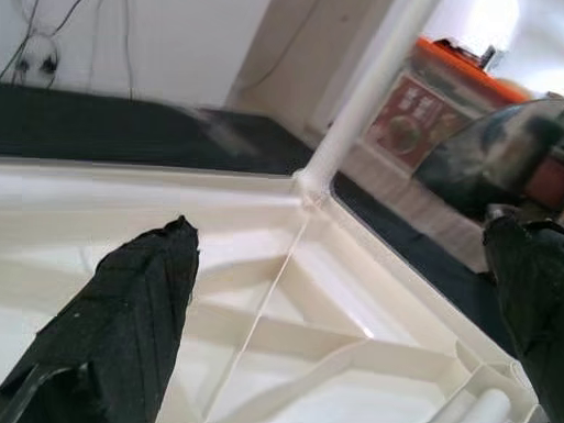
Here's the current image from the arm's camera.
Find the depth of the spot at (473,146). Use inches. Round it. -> about 37 inches
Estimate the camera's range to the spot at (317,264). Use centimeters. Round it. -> about 44 centimeters
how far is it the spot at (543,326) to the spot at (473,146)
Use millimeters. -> about 966 millimeters
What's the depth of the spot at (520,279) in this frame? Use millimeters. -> about 85 millimeters
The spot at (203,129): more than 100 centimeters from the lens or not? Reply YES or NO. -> NO
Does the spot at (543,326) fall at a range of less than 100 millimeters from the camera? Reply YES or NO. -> YES
